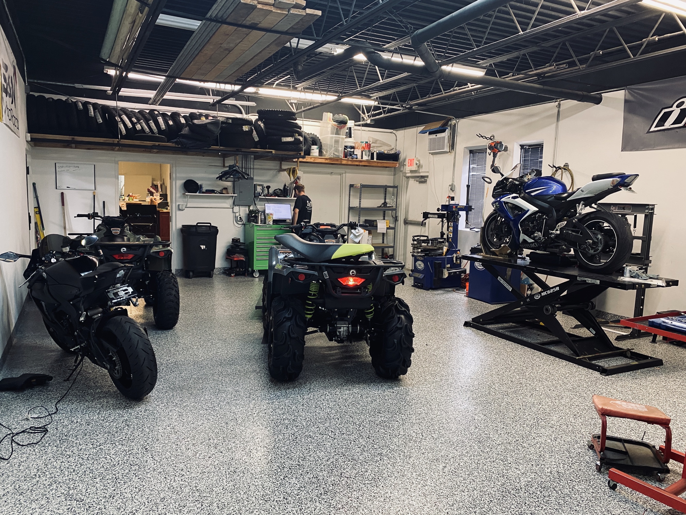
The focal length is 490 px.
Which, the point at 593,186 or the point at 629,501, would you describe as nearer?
the point at 629,501

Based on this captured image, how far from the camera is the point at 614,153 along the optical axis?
6.22 meters

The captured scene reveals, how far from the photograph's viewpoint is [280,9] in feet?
13.3

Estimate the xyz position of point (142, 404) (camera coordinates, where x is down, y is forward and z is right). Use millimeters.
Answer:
(960, 3207, -1309)

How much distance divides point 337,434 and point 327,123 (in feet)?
25.6

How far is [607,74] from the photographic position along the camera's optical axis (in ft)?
20.9

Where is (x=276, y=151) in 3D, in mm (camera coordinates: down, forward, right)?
(-1873, 8664, -1176)

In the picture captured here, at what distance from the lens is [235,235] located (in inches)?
364

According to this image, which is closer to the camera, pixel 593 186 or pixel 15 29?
pixel 593 186

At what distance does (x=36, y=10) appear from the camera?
541 centimetres

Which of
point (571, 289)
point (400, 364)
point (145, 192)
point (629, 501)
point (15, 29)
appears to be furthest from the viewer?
point (145, 192)

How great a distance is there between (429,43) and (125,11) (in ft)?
10.8

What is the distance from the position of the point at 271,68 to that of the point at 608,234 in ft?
13.6

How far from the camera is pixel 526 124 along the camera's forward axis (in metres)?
7.50

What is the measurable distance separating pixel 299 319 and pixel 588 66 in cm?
486

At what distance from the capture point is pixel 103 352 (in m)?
3.15

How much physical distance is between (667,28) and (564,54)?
48.3 inches

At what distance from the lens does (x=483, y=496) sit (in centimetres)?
231

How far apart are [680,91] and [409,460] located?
532 centimetres

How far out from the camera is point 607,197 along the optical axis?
637 cm

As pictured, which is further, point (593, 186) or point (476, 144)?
point (476, 144)

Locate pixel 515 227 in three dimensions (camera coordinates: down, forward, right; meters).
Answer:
(-0.35, 5.69, 2.00)

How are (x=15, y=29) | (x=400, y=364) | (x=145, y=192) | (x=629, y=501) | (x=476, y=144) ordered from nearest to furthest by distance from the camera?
(x=629, y=501), (x=400, y=364), (x=15, y=29), (x=476, y=144), (x=145, y=192)
